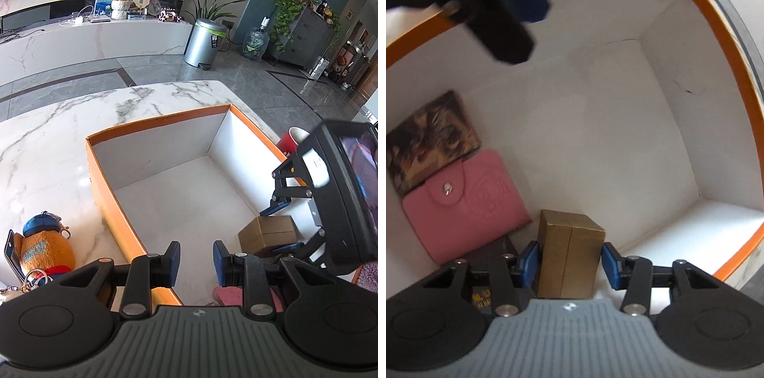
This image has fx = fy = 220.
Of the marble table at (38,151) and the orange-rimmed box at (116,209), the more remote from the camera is the marble table.
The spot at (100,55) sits 1.26m from the camera.
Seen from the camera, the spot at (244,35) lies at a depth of 1.95m.
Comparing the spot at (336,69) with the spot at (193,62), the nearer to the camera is the spot at (193,62).
